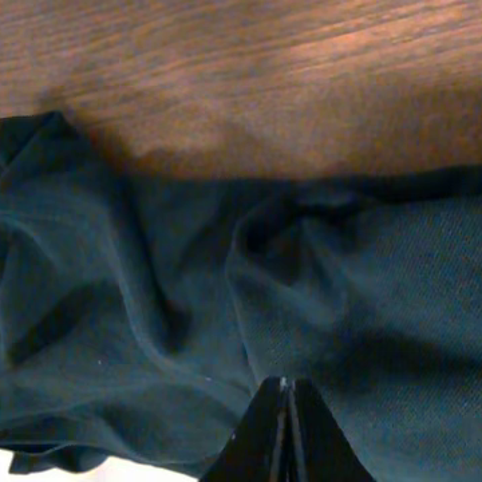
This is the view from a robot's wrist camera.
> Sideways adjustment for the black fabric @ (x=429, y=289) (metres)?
right by 0.042 m
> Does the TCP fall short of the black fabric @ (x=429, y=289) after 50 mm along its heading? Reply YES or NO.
NO
